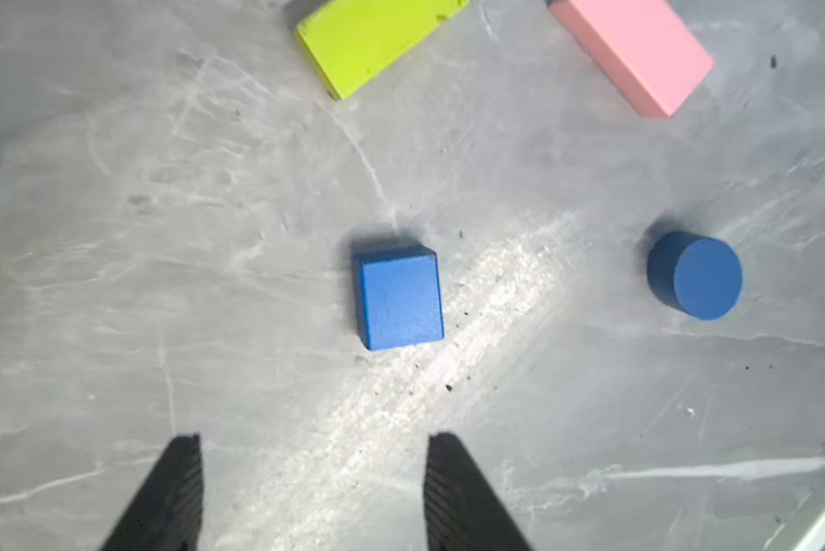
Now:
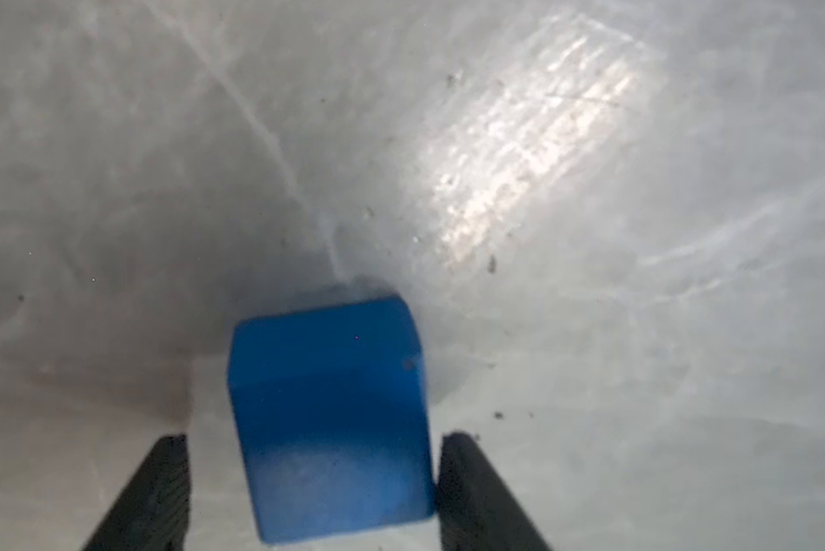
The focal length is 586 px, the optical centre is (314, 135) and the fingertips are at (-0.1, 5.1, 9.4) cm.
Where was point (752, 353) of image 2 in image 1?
[575, 286]
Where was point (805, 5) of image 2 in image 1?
[571, 132]
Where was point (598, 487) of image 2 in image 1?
[517, 356]
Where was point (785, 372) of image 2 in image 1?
[591, 297]
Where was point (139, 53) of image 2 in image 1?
[325, 133]
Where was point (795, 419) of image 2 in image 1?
[600, 325]
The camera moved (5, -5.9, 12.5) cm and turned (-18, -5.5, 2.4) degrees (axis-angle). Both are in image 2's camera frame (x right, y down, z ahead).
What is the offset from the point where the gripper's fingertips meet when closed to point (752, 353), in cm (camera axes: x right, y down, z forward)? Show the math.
Match in image 1: (575, 286)
Lens distortion: small
With the camera's turn undone = (575, 286) rotated by (18, 5.5, -2.4) degrees = (640, 89)
Parallax in y = 89 - 353 = -264 px
Pixels from centre = 89 - 135 = -46 px
Depth = (focal length · move down - pixels from centre · move ahead) / parallax = (586 · (-5.9) - (-46) · 12.5) / (-264) = (-3457.4 - (-575)) / (-264) = -2882.4 / (-264) = 10.9 cm
Right of the camera ≈ 8.2 cm
Down from the camera ≈ 3.8 cm
From the fingertips = (right, down, depth) - fingertips = (8.2, 3.8, 10.9) - (-0.1, 5.1, 9.4) = (8.3, -1.3, 1.5) cm
Is that point where the fingertips would close? no
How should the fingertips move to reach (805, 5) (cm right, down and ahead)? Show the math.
Match in image 1: (571, 132)
Lens distortion: small
With the camera's turn undone = (571, 132) rotated by (18, 5.5, -2.4) degrees = (655, -78)
Parallax in x = 655 - 805 = -150 px
Pixels from centre = 655 - 314 = 341 px
Depth = (focal length · move right - pixels from centre · move ahead) / parallax = (586 · 5 - 341 · 12.5) / (-150) = (2930 - 4262.5) / (-150) = -1332.5 / (-150) = 8.9 cm
Right of the camera ≈ 7.5 cm
Down from the camera ≈ -1.8 cm
From the fingertips = (right, down, depth) - fingertips = (7.5, -1.8, 8.9) - (-0.1, 5.1, 9.4) = (7.6, -6.9, -0.5) cm
Is that point where the fingertips would close? no
